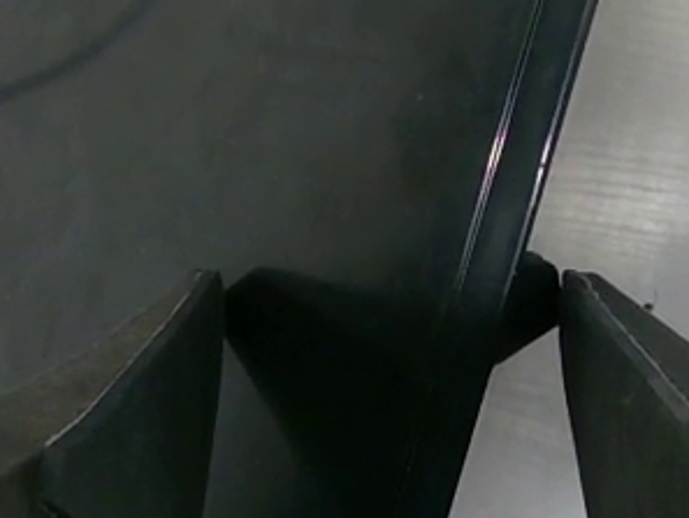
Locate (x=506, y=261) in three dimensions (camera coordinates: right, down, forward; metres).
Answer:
(0.024, 0.000, 0.132)

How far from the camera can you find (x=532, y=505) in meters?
0.176

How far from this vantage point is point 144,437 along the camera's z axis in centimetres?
10.1

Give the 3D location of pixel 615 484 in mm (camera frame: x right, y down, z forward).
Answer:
(34, 28, 115)

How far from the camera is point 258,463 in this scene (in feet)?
0.495

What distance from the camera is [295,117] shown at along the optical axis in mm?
149

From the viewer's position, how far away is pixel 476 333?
0.441 feet

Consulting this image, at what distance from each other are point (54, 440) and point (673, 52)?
0.431 ft

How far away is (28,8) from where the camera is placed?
0.182 meters

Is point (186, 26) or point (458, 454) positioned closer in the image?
point (458, 454)

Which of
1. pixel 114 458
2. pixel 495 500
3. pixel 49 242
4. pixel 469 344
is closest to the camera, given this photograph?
pixel 114 458

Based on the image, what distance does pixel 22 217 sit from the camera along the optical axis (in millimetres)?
183

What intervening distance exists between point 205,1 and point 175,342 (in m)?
0.070

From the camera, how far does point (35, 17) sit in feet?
0.595

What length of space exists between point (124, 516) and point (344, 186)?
66 mm

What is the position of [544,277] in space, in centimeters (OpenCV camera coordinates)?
(3.1, 0.3, 14.2)

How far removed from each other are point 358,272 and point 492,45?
0.040 metres

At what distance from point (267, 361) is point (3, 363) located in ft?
0.209

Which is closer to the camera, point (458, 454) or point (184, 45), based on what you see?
point (458, 454)

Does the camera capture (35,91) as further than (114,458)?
Yes

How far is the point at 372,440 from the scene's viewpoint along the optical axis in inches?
5.57

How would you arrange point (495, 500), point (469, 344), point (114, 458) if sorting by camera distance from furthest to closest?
point (495, 500)
point (469, 344)
point (114, 458)

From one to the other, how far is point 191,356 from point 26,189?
3.04 inches
